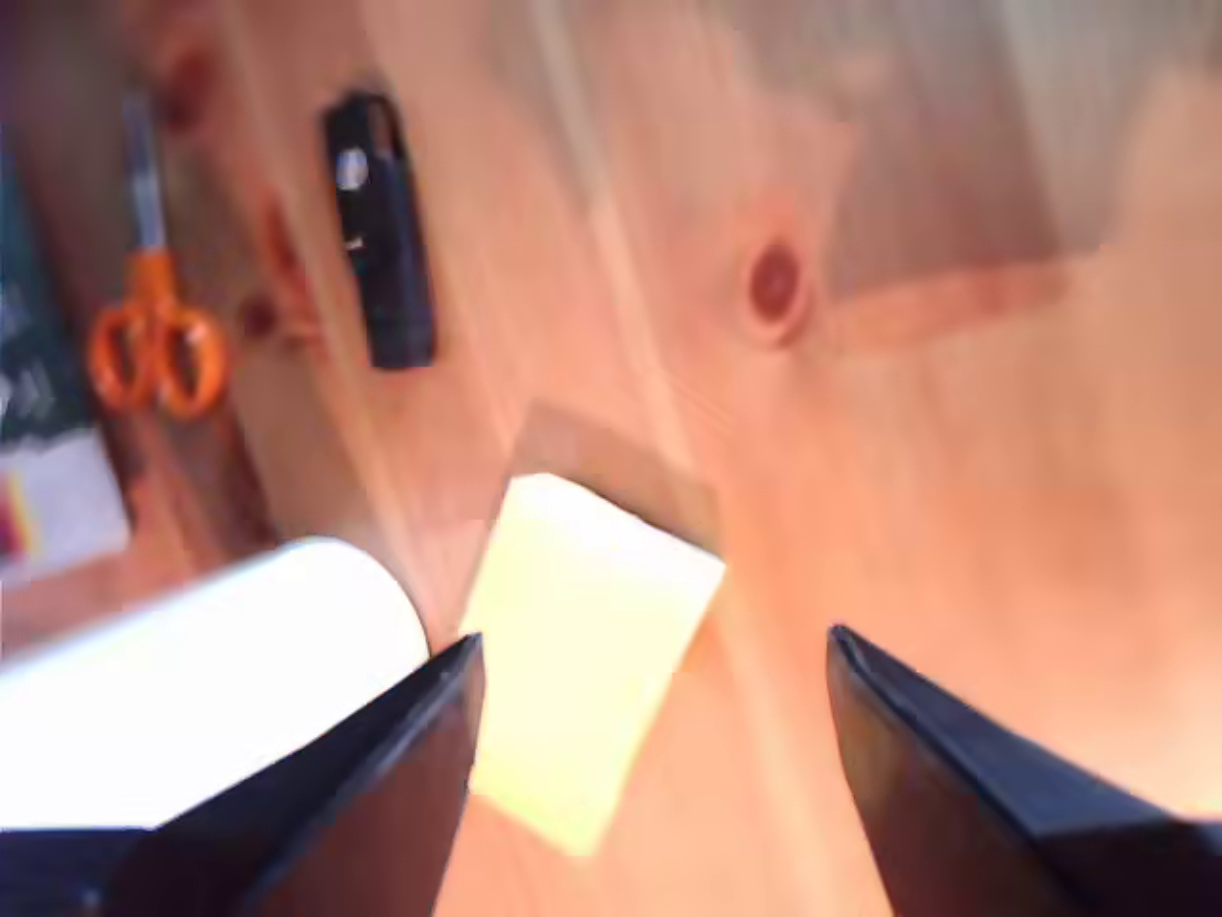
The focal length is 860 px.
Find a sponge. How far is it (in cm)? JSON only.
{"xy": [583, 652], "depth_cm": 21.0}
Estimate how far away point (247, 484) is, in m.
0.284
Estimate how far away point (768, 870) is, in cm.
23.3
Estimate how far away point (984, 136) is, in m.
0.170
